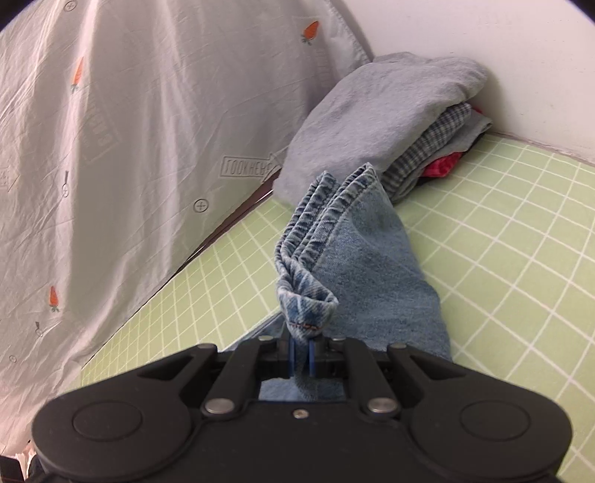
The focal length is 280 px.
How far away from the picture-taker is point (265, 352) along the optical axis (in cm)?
9.4

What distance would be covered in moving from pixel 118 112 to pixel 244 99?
238 millimetres

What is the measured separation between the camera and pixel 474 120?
308 millimetres

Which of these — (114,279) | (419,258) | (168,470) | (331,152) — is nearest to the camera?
(168,470)

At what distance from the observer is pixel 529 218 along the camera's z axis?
0.726 feet

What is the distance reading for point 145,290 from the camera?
0.535 metres

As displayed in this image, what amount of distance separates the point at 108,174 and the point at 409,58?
1.886 ft

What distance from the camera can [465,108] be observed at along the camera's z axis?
0.270 meters

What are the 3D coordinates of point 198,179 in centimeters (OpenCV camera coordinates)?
(-19.6, -14.3, 47.2)

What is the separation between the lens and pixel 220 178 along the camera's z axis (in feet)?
1.612

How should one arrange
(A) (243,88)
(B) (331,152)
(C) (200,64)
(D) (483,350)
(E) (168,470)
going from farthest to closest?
(A) (243,88) → (C) (200,64) → (B) (331,152) → (D) (483,350) → (E) (168,470)

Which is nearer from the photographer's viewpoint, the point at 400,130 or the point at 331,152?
the point at 400,130

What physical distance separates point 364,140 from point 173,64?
365 mm

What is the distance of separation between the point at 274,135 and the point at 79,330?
65.5 centimetres

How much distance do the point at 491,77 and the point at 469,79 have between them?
74 millimetres

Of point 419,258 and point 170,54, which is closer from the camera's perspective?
point 419,258

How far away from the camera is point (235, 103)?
0.442 meters

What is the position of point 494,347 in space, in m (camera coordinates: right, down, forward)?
(0.148, 0.071, 0.171)

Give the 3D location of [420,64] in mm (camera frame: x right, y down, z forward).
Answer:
(169, -280, 307)

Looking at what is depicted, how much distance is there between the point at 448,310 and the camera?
21.5 centimetres

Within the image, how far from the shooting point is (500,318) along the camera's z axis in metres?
0.182

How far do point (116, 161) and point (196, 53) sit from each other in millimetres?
242

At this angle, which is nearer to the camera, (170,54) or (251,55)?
(170,54)
